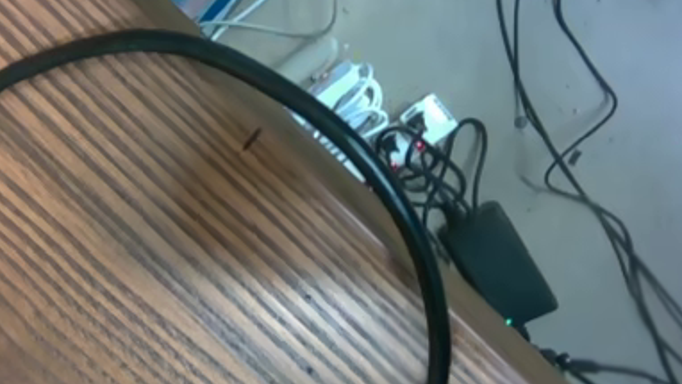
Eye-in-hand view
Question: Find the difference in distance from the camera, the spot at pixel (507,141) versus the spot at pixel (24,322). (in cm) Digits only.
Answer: 72.8

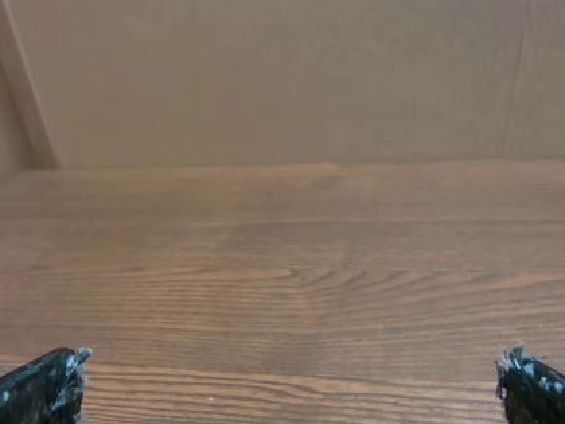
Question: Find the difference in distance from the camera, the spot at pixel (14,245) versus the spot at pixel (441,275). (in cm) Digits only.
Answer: 12.9

